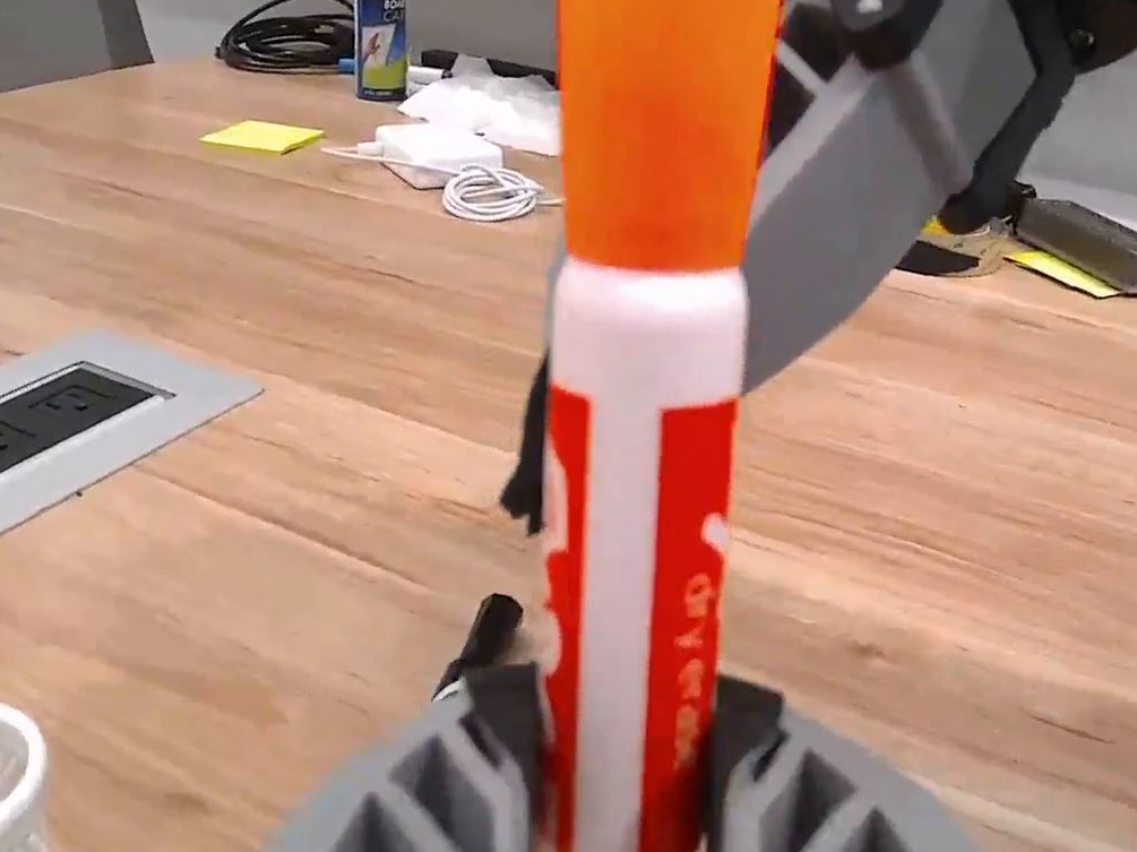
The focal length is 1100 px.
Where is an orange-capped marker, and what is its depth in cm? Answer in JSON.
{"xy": [664, 32], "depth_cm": 8.5}
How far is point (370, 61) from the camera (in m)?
1.067
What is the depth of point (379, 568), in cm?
40.1
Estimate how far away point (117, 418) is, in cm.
47.5
